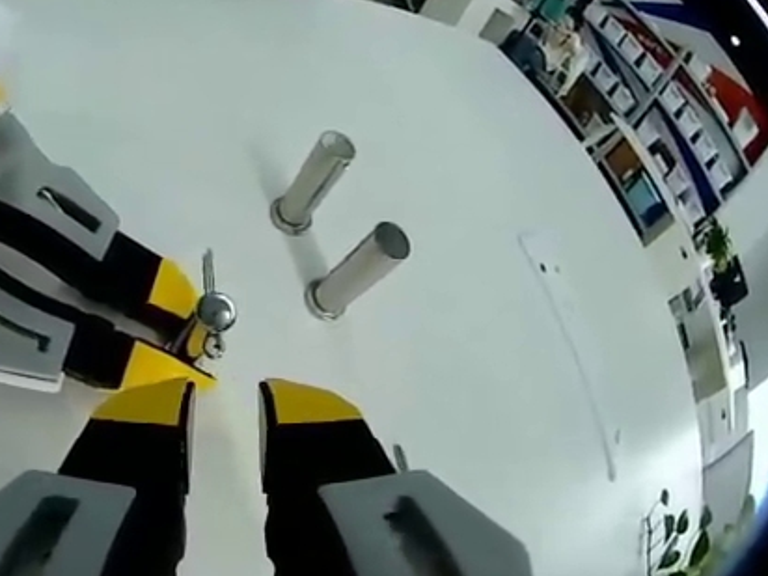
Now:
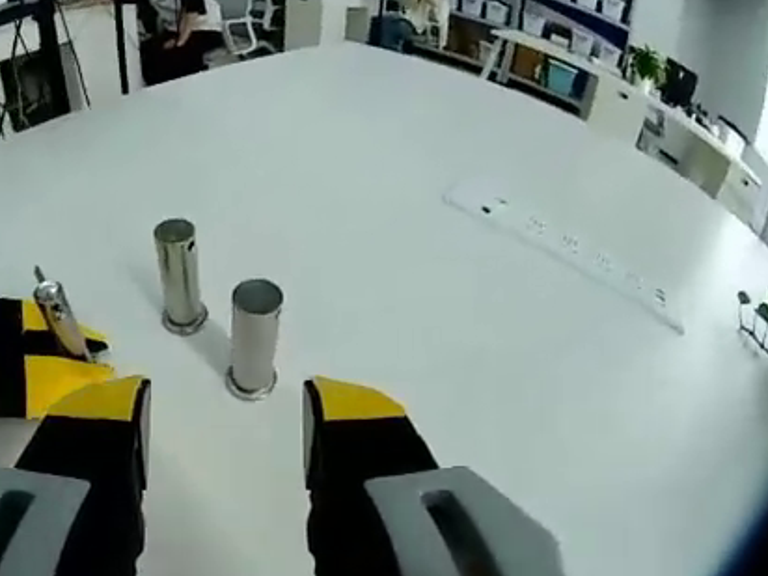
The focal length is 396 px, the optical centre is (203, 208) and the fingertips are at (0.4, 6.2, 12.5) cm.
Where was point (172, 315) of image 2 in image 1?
[282, 210]
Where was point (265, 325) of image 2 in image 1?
[383, 266]
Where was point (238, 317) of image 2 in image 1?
[364, 249]
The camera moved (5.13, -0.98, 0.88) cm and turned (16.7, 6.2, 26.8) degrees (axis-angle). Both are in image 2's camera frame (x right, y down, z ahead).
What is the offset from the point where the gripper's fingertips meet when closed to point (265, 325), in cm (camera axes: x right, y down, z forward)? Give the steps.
Match in image 1: (383, 266)
Lens distortion: too large to triangulate
Depth by eye: about 14.7 cm
Right of the camera: about 2.4 cm
Down from the camera: about 4.5 cm
Offset = (right, down, depth) - fingertips = (2.4, 4.5, 14.7) - (0.4, 6.2, 12.5) = (2.0, -1.7, 2.2) cm
Would the fingertips close on that exact spot? no
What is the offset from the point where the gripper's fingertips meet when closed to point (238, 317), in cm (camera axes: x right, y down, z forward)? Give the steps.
Match in image 1: (364, 249)
Lens distortion: too large to triangulate
Depth by eye: about 15.0 cm
Right of the camera: about 1.4 cm
Down from the camera: about 4.3 cm
Offset = (right, down, depth) - fingertips = (1.4, 4.3, 15.0) - (0.4, 6.2, 12.5) = (1.0, -1.9, 2.5) cm
Would the fingertips close on that exact spot? no
